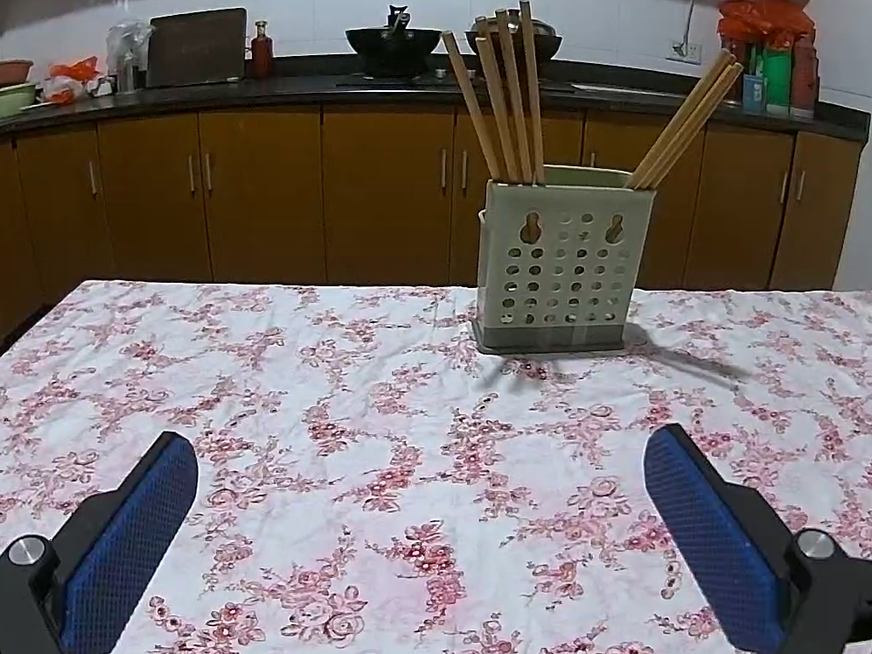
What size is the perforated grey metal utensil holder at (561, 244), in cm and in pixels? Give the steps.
Physical size ≈ 15.9 cm
Opposite edges: (557, 352), (569, 166)
Size in the image = sqrt((569 - 557)^2 + (352 - 166)^2) = 186 px
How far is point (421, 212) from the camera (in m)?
1.603
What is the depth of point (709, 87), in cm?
33.1
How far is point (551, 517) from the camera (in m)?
0.277
